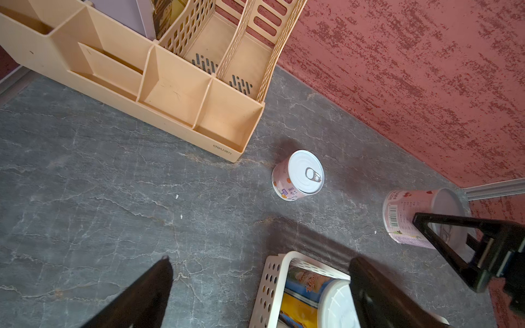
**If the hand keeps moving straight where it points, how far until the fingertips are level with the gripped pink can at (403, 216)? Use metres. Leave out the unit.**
0.128

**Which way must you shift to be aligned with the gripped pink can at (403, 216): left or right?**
right

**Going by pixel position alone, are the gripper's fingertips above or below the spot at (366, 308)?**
above

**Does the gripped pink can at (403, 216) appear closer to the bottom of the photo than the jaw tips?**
no

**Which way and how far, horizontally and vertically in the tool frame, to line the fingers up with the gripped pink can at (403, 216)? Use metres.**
right 0.192; down 0.084

